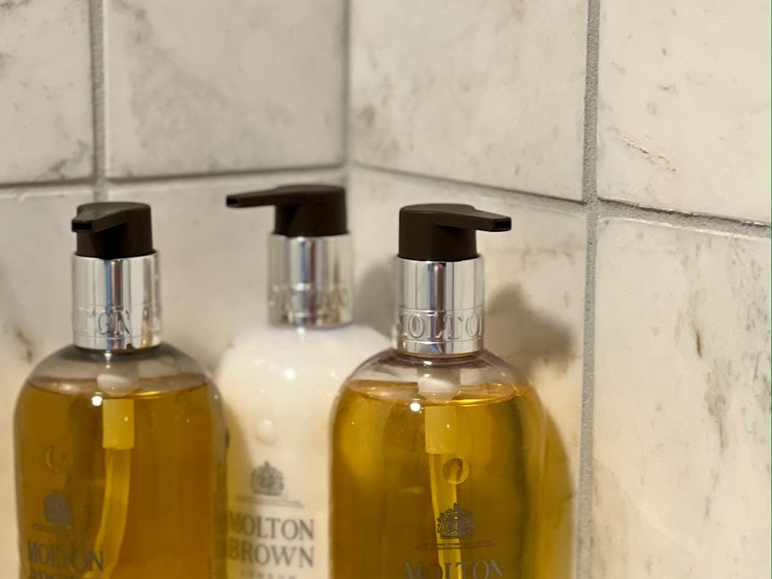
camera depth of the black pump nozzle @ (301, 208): 85.7 centimeters
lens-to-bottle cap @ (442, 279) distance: 81.2 centimeters
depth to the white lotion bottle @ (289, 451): 87.5 centimeters
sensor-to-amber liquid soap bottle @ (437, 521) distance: 82.4 centimeters
